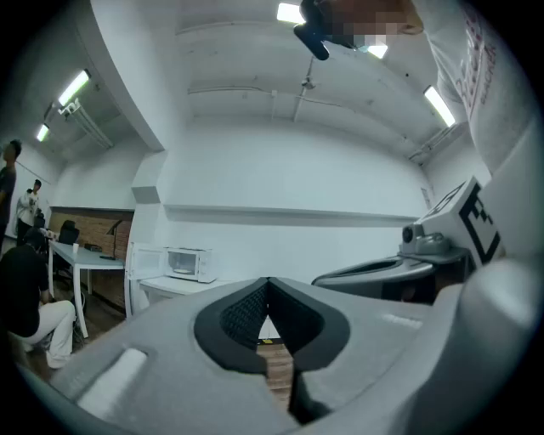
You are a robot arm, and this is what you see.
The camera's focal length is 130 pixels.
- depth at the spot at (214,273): 3.3 feet
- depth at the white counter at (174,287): 2.1 feet
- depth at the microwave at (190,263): 3.7 feet
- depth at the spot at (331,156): 5.5 feet
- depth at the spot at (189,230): 4.3 feet
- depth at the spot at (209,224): 4.4 feet
